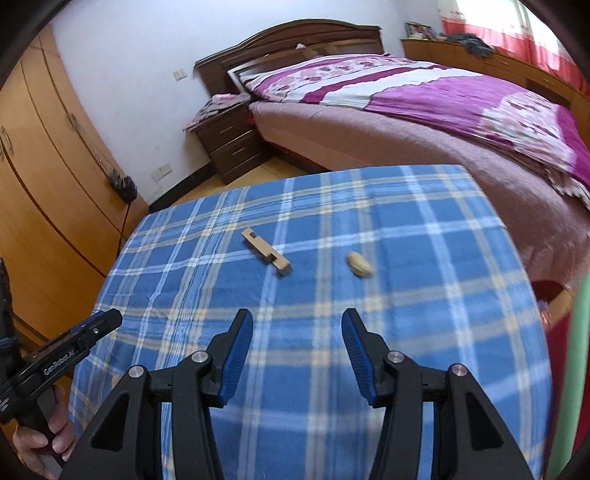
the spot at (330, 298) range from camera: 173 millimeters
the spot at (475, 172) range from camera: 394 millimeters
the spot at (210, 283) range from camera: 219 millimeters
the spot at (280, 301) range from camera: 184 millimeters
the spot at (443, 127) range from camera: 454 millimeters
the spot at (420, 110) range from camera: 510 millimeters
